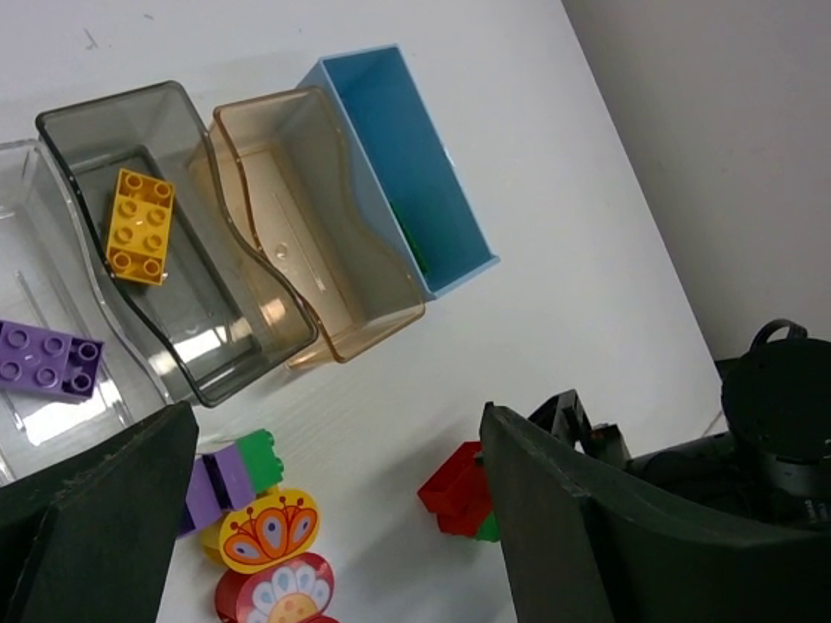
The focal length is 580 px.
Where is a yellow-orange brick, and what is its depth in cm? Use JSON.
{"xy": [137, 228], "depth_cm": 32.7}
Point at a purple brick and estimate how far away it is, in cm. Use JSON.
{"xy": [27, 356], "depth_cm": 28.5}
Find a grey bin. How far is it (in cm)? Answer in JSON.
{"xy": [201, 353], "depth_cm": 35.8}
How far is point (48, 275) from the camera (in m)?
0.317
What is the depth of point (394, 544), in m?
0.411
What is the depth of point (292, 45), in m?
0.440
